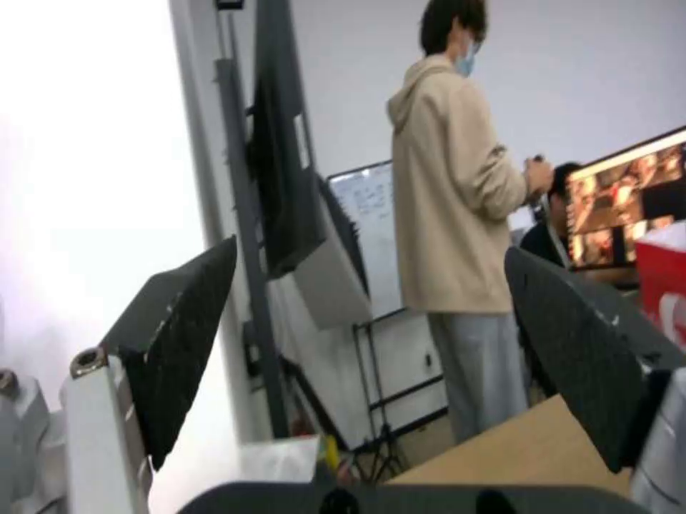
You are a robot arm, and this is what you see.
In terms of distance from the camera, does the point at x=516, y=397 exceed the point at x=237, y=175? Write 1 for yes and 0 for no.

1

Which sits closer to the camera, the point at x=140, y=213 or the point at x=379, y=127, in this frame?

point at x=140, y=213

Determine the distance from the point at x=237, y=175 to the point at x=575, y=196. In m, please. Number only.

1.62

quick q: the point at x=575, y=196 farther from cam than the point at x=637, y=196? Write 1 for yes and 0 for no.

1

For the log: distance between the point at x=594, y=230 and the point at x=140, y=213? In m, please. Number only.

1.80

